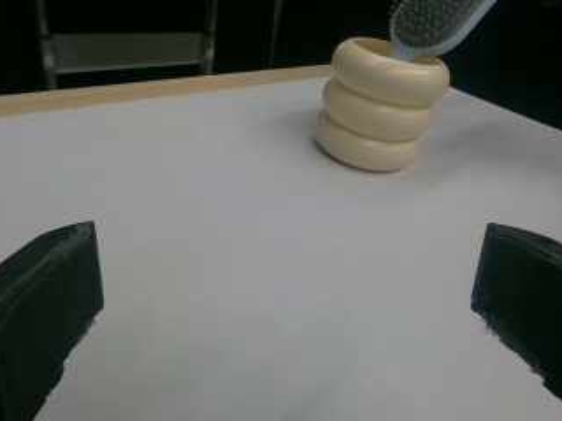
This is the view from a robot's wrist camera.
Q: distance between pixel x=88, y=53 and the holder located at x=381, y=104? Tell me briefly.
Straight-line distance, pixel x=88, y=53 to the holder located at x=381, y=104: 158.3 cm.
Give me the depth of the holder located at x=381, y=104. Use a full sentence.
Judging by eye, the holder located at x=381, y=104 is 32.6 cm from the camera.
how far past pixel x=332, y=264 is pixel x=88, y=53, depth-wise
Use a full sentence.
Seen from the camera, pixel x=88, y=53 lies further off than pixel x=332, y=264 by about 126.1 cm.
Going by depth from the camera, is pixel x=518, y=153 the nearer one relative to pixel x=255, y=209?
no
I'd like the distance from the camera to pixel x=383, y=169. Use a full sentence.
Looking through the camera, pixel x=383, y=169 is about 36.1 cm away.
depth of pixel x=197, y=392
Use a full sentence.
Pixel x=197, y=392 appears at a camera distance of 16.7 cm.
